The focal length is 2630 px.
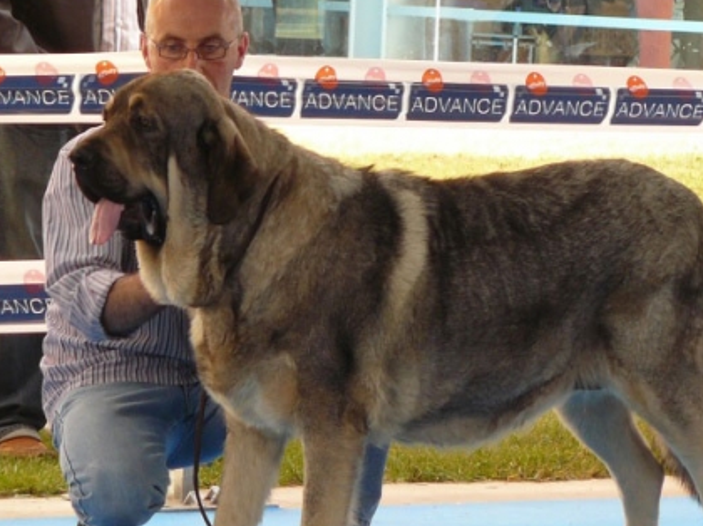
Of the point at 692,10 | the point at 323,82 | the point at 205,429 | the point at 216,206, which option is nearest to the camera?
the point at 216,206

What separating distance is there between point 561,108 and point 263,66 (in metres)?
1.37

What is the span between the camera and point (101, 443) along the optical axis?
730 cm

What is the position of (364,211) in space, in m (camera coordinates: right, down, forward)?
(0.03, -0.13, 6.82)

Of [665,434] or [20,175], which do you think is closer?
[665,434]

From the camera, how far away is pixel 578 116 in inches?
412

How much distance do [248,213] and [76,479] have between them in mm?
1134

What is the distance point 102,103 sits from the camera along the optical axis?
30.9 ft

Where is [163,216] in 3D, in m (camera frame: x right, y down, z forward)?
(-0.46, -0.11, 6.49)

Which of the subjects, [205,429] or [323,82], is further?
[323,82]

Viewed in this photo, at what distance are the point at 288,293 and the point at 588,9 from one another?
17.0 metres

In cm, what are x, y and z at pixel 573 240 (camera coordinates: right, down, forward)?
(60, -6, 713)

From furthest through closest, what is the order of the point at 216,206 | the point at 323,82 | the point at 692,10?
1. the point at 692,10
2. the point at 323,82
3. the point at 216,206

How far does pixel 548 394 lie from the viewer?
7.16 m

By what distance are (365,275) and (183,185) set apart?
0.58m

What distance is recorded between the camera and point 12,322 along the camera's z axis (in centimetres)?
954

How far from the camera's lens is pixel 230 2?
738cm

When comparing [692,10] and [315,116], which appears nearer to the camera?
[315,116]

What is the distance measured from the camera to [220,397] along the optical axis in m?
6.73

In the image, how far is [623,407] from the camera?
24.8ft

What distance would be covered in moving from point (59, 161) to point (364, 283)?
4.02ft

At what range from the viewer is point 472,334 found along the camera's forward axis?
700 cm

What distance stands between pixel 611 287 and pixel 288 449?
3.80m
